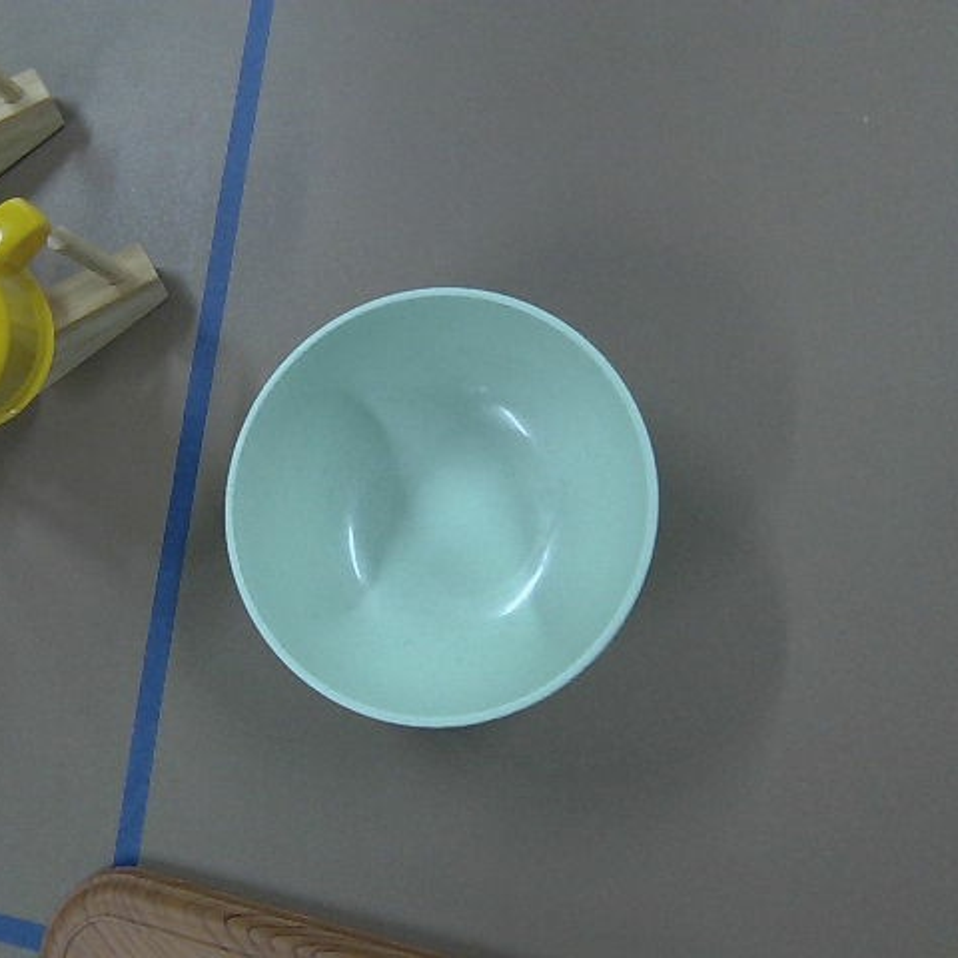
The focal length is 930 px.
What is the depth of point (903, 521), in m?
0.302
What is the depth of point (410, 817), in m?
0.326
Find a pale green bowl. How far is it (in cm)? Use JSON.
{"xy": [440, 489], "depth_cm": 33.6}
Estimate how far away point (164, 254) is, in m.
0.387
